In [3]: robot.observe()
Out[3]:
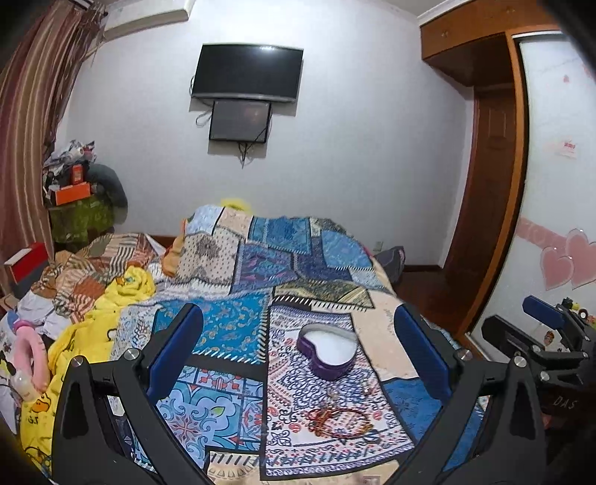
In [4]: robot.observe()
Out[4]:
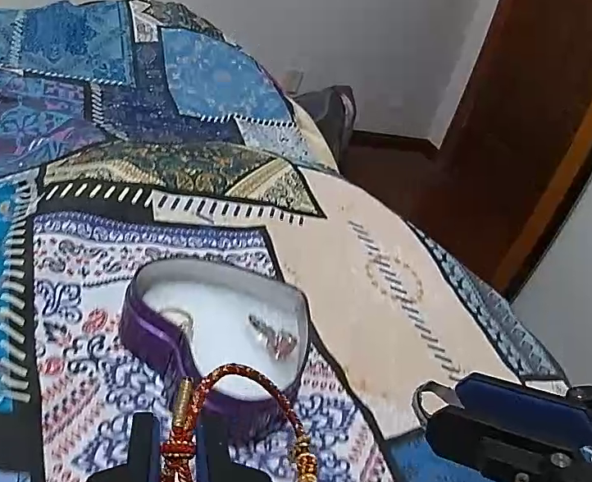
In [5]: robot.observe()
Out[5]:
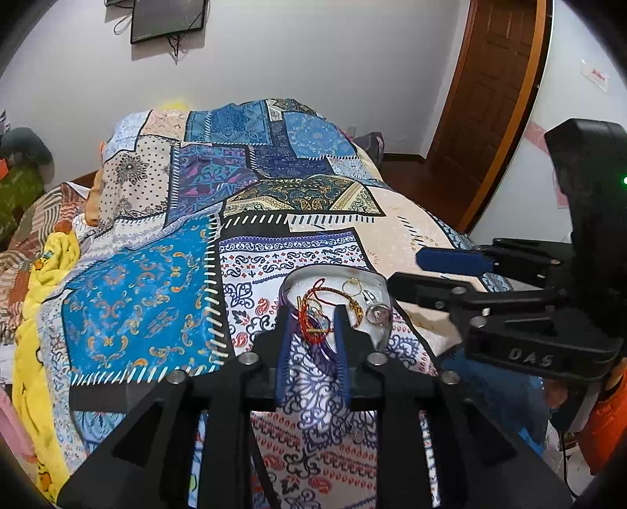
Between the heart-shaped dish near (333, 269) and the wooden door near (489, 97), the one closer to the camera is the heart-shaped dish.
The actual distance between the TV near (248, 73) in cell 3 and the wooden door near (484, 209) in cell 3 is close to 216.7 centimetres.
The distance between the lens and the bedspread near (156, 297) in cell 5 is 20.3 centimetres.
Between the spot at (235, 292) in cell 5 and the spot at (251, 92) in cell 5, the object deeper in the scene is the spot at (251, 92) in cell 5.
